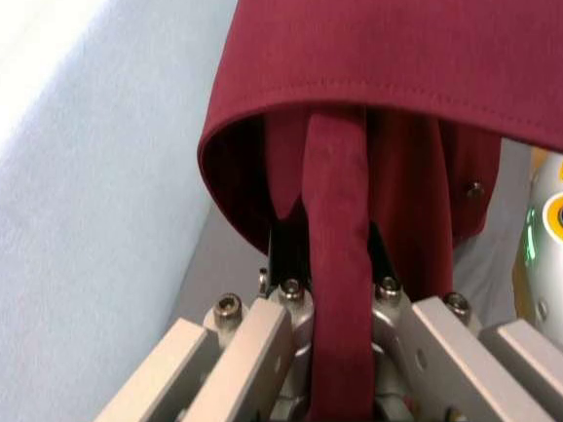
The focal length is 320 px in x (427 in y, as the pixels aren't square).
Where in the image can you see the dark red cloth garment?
(388, 68)

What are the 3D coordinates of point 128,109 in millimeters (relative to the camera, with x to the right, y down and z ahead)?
(-271, -134, 562)

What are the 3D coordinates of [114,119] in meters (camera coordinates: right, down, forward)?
(-0.285, -0.117, 0.542)

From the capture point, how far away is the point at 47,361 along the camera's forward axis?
46.6cm

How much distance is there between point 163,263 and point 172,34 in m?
0.344

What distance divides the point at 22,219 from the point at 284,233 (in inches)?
18.87

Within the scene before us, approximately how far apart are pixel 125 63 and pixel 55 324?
33.8 centimetres

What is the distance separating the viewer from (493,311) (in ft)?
1.367

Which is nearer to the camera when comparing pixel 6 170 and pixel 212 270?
pixel 6 170

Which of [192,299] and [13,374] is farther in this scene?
[192,299]

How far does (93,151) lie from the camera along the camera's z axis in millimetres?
514

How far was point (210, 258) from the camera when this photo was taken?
0.669 m

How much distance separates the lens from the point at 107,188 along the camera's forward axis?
21.04 inches

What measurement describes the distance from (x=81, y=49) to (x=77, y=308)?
0.308 metres

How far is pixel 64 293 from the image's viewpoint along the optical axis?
1.587 ft

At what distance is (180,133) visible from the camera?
2.164 feet

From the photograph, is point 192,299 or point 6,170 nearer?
point 6,170

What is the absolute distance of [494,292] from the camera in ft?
1.401
